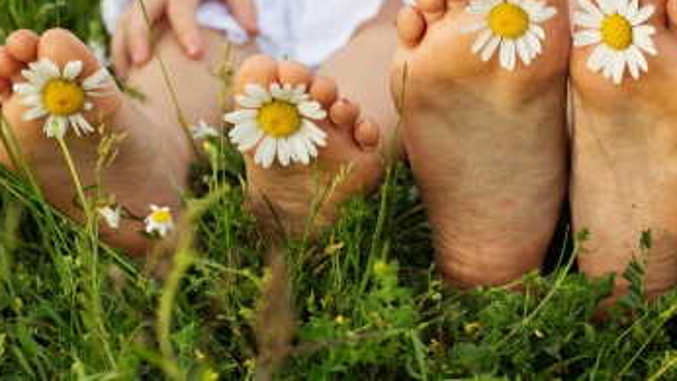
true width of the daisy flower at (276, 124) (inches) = 1.9
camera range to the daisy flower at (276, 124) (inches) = 29.3
